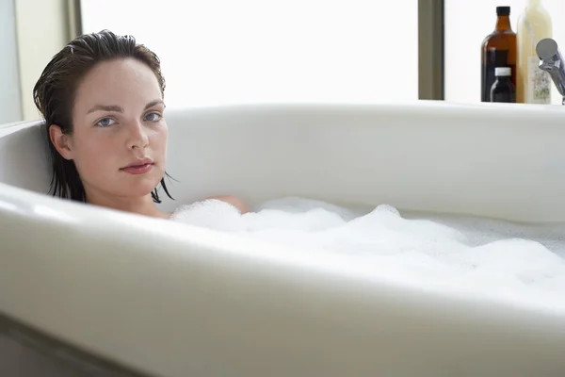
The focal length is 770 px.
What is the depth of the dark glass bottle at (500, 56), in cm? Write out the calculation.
Edges: (508, 6), (481, 101)
Real span ≈ 24.5 cm
Span in the image = √((508 - 481)² + (101 - 6)²) = 99 px
Distance from the camera = focal length × real span / span in the image = 770 × 24.5 / 99 = 190.6 cm
